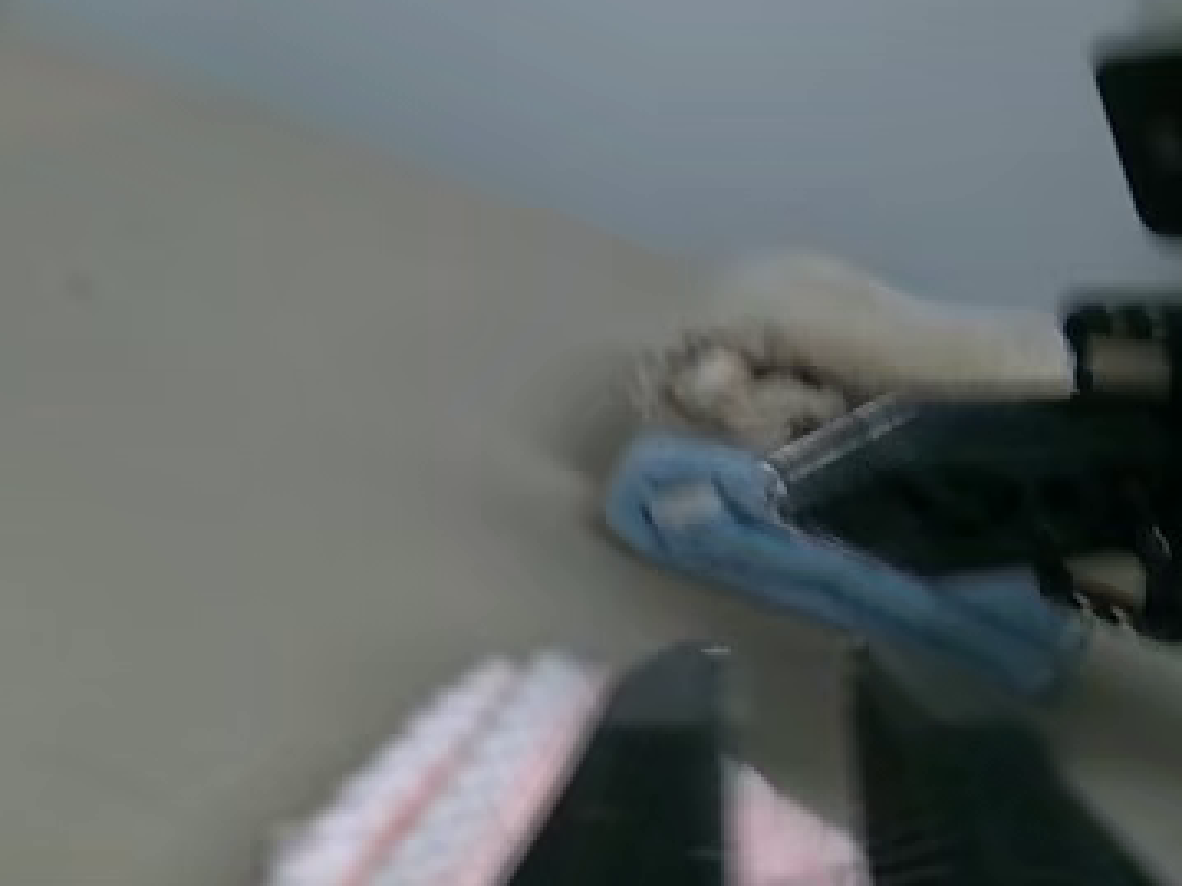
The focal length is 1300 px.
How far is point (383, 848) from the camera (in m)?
0.241
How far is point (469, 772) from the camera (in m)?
0.262
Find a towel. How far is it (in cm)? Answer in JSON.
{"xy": [693, 502], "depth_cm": 40.2}
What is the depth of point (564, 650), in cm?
34.1
